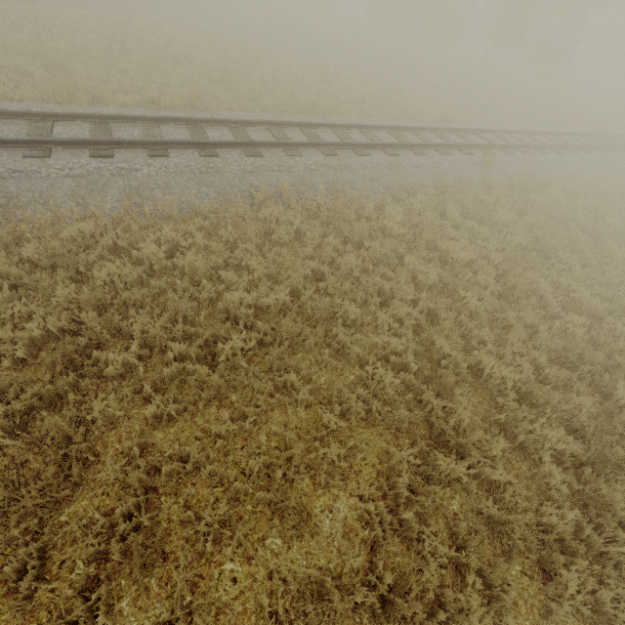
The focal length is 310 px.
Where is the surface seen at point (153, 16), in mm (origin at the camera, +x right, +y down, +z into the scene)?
(-9641, -18005, 18984)

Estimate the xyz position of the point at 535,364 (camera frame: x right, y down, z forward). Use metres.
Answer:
(4.45, 1.04, 6.24)

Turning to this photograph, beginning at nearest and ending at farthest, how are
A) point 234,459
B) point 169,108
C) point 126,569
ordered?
point 126,569
point 234,459
point 169,108

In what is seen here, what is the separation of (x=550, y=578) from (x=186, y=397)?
5.45 meters

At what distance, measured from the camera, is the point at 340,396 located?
5.08 meters

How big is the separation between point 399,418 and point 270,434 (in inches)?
76.1

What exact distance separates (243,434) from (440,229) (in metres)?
7.29

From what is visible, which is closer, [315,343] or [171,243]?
[315,343]

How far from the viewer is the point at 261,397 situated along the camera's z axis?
451 cm

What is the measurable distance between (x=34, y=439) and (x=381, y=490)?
4299 mm

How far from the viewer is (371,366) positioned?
5324 mm

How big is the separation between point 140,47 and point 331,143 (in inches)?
484

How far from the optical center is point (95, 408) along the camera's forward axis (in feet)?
12.9

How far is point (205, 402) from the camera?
4.66 m

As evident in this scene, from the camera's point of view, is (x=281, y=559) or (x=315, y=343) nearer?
(x=281, y=559)

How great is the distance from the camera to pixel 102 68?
38.9ft

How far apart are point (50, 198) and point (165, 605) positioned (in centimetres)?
726

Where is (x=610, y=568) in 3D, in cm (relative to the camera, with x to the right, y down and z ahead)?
(386, 331, 404)

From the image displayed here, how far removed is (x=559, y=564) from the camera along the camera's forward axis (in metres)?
3.88

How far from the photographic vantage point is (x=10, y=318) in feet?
15.9

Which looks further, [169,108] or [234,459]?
[169,108]

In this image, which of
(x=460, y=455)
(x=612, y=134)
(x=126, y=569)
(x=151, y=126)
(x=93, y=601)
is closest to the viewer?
(x=93, y=601)

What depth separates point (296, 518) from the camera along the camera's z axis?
368 cm
